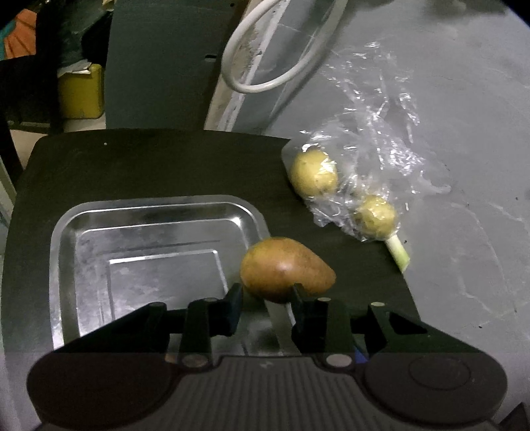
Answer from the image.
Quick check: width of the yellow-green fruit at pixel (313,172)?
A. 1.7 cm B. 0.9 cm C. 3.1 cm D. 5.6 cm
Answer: D
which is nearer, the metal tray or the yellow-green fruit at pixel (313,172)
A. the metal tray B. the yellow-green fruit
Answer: A
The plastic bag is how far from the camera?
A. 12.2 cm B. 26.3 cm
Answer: B
